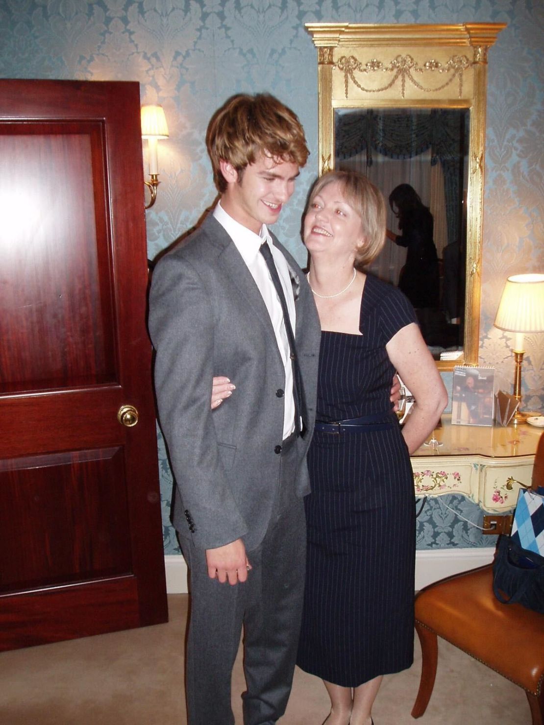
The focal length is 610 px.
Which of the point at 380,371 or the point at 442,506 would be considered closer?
the point at 380,371

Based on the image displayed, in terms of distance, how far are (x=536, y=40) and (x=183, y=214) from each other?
62.6 inches

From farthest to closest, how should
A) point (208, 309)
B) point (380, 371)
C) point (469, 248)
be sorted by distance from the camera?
point (469, 248) > point (380, 371) > point (208, 309)

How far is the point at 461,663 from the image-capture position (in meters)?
2.37

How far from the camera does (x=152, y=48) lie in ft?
7.76

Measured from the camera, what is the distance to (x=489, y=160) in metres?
2.53

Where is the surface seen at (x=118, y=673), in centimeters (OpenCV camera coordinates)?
(-58, 117, 229)

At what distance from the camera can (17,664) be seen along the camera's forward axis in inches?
92.6

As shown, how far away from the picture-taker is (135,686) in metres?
2.22

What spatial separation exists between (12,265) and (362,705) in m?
1.91

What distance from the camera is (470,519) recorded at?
2850 millimetres

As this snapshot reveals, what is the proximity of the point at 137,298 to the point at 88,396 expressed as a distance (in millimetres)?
419

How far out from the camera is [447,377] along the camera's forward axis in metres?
2.70

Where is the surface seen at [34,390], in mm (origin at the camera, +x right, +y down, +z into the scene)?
(-891, 104, 2275)

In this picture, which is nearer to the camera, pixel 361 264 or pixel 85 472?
pixel 361 264

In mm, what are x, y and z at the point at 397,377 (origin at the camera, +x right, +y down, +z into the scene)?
(423, 52, 2043)

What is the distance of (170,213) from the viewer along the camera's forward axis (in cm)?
251

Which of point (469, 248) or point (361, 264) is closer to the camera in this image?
point (361, 264)

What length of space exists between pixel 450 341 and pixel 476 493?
2.21 ft

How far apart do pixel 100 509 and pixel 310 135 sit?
173 centimetres

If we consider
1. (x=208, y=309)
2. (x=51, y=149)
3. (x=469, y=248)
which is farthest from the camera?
(x=469, y=248)

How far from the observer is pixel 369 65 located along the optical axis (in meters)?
2.41

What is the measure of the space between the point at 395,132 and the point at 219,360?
4.94 feet
